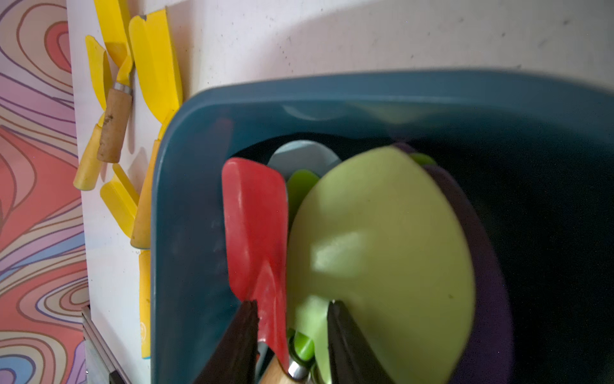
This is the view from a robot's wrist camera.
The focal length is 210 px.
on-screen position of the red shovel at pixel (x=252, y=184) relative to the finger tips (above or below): above
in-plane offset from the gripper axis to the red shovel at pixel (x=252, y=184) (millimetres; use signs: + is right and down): -22, -44
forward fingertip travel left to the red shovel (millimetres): 32
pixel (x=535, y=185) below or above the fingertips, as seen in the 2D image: above
